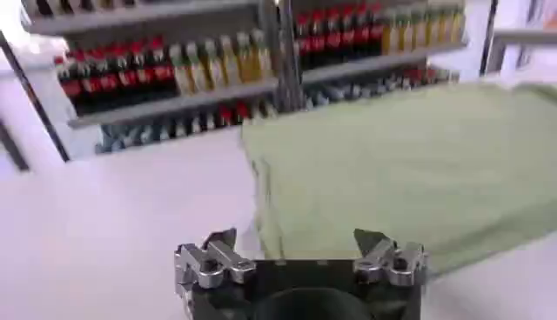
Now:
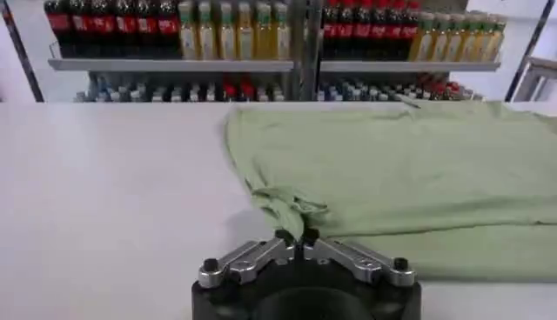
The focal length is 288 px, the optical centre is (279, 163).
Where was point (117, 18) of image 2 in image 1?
[119, 75]
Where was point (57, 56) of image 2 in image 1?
[73, 116]
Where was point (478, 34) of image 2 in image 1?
[441, 18]
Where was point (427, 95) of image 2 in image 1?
[407, 83]
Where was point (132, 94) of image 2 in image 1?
[142, 136]
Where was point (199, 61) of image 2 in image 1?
[195, 95]
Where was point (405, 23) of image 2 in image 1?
[371, 25]
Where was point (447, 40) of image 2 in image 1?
[414, 30]
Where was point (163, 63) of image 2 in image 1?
[164, 105]
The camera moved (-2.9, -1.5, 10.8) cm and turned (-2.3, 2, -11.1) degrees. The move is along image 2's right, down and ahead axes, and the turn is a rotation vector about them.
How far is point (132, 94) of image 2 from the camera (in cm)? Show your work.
In image 1: (142, 136)
Lens distortion: small
Without the rotation = (142, 136) rotated by (2.3, -2, 11.1) degrees = (138, 96)
Shift in x = 138 − 132 = 6 px, too small to triangulate
Depth ≈ 113.8 cm
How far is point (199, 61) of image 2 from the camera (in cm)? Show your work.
In image 1: (195, 95)
Lens distortion: small
Without the rotation = (195, 95) rotated by (2.3, -2, 11.1) degrees = (199, 66)
Shift in y = 66 − 61 = 5 px, too small to triangulate
Depth ≈ 109.8 cm
